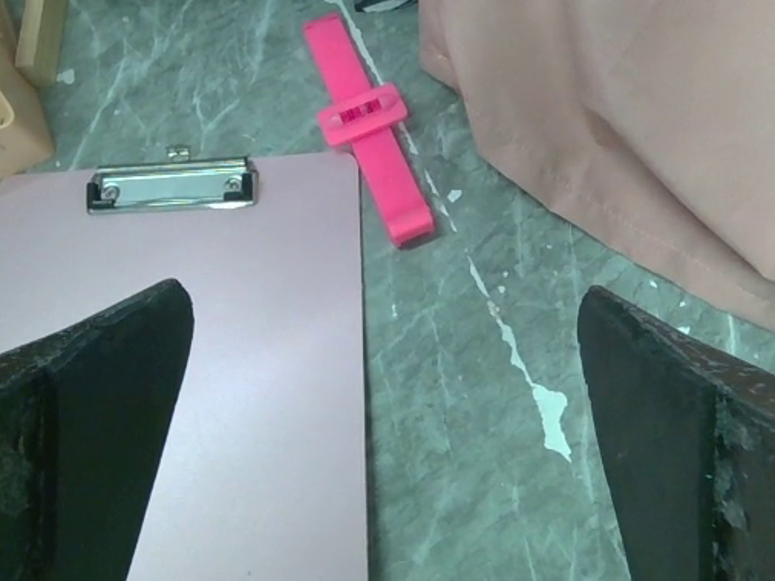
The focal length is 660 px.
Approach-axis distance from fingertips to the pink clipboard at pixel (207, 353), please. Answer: 0.083 m.
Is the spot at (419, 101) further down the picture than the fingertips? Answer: No.
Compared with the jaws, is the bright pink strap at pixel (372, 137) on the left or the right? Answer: Left.
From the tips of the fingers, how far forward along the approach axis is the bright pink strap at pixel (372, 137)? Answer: 0.199 m.
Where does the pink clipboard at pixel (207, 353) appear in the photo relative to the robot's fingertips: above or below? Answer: Below.
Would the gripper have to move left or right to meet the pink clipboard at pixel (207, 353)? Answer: Left.
